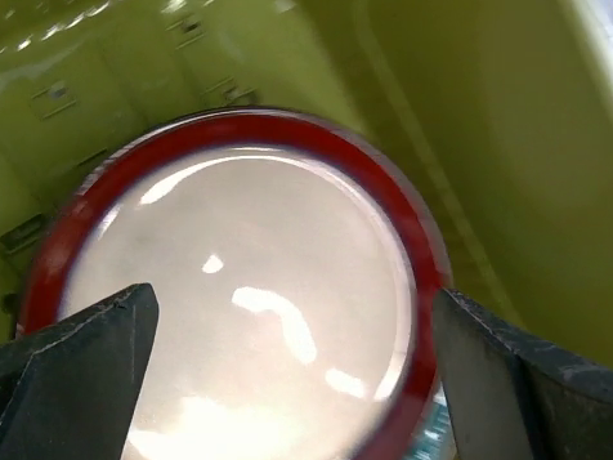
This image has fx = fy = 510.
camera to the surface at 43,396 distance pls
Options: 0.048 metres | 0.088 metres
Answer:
0.088 metres
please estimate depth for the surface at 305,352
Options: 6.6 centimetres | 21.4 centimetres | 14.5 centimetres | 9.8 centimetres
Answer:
21.4 centimetres
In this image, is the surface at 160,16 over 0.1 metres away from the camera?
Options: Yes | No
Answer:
Yes
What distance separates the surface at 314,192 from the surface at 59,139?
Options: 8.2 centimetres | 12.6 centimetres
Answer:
12.6 centimetres
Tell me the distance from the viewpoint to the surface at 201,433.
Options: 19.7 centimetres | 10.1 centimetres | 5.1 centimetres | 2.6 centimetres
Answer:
19.7 centimetres
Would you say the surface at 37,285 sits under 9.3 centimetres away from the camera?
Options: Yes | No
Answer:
No
